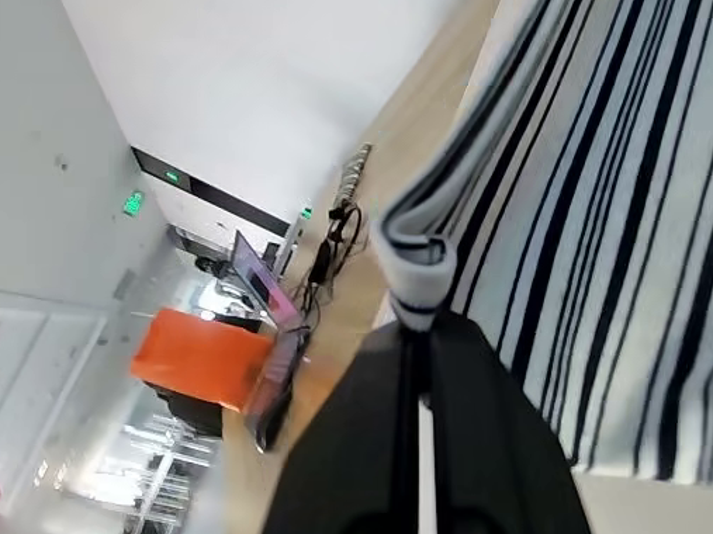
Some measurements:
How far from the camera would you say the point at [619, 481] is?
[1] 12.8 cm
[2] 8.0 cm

[1] 12.8 cm

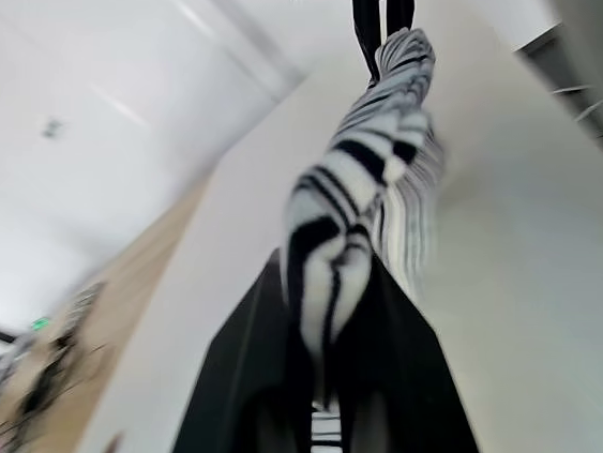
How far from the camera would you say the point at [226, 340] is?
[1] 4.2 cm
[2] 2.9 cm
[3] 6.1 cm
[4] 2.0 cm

[3] 6.1 cm

